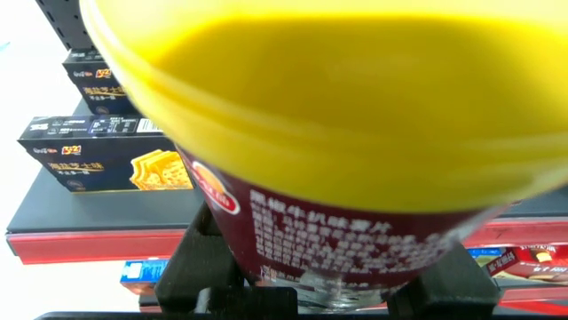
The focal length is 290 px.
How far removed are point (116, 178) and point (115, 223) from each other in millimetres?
55

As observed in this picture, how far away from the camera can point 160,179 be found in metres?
0.36

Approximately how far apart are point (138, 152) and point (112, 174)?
0.193ft

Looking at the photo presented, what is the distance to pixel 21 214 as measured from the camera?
1.142 ft

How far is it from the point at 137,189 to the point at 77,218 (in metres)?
0.07

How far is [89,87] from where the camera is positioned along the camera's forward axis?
1.327ft

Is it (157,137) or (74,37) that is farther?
(74,37)

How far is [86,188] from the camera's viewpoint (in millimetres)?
364

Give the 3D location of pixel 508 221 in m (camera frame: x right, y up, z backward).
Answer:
(0.294, -0.077, -0.378)

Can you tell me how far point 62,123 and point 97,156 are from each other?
0.159 ft

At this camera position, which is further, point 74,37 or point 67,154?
point 74,37

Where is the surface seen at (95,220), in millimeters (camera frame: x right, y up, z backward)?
(-231, -70, -349)

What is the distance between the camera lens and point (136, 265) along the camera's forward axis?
0.62m

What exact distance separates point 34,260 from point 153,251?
145 millimetres

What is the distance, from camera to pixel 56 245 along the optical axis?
1.127 ft

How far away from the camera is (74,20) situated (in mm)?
437

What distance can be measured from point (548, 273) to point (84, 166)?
37.68 inches

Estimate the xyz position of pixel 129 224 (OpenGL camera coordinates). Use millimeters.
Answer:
(-190, -74, -349)

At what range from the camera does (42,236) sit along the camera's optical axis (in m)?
0.34

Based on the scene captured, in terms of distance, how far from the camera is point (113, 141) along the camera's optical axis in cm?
30.3

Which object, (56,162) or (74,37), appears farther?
(74,37)
